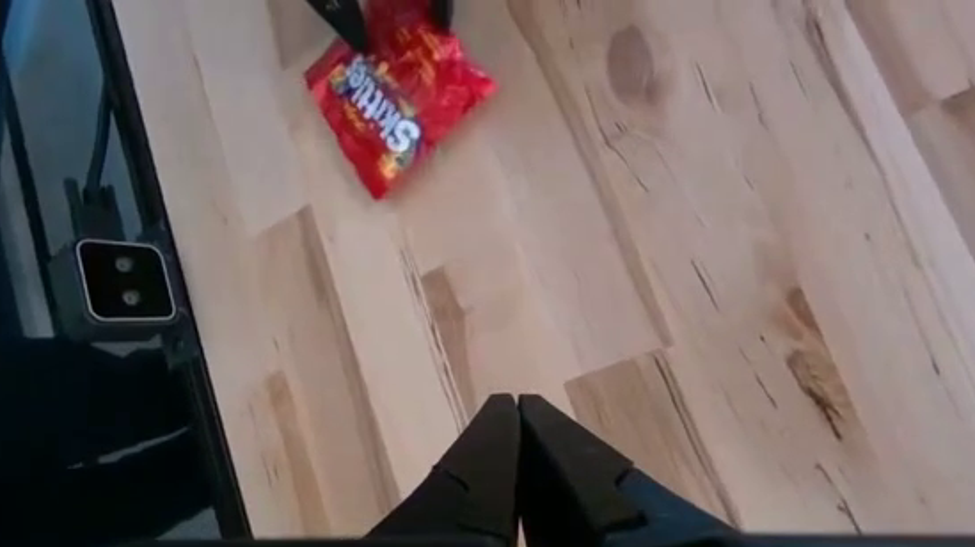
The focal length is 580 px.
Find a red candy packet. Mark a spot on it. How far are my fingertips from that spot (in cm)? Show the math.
Where the fingertips would meet: at (523, 418), depth ≈ 10.9 cm
Red candy packet: at (395, 95), depth ≈ 24.8 cm
Forward = object depth - fingertip depth = 24.8 - 10.9 = 13.9 cm
Right of the fingertips ≈ -4.2 cm
Down from the fingertips ≈ -11.5 cm
Straight-line distance = sqrt(forward^2 + right^2 + down^2) = sqrt(13.9^2 + (-4.2)^2 + (-11.5)^2) = 18.5 cm
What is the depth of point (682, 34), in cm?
20.5
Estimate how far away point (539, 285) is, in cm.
22.8
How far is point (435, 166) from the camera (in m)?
0.248
